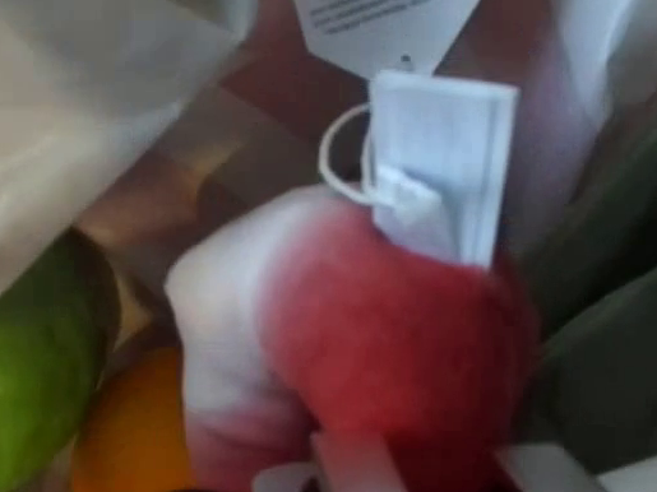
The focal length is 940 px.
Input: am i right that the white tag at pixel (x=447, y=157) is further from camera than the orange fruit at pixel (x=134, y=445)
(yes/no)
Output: no
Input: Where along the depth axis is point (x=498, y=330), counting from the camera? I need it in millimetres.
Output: Estimated at 134 millimetres.
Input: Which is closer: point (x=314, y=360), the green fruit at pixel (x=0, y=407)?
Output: The nearer one is point (x=314, y=360).
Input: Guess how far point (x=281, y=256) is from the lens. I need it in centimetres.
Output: The depth is 13.8 centimetres.
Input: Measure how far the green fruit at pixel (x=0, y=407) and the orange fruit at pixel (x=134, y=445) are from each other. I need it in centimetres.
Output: I'd say 3.3 centimetres.
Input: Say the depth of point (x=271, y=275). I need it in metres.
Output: Roughly 0.139 metres.
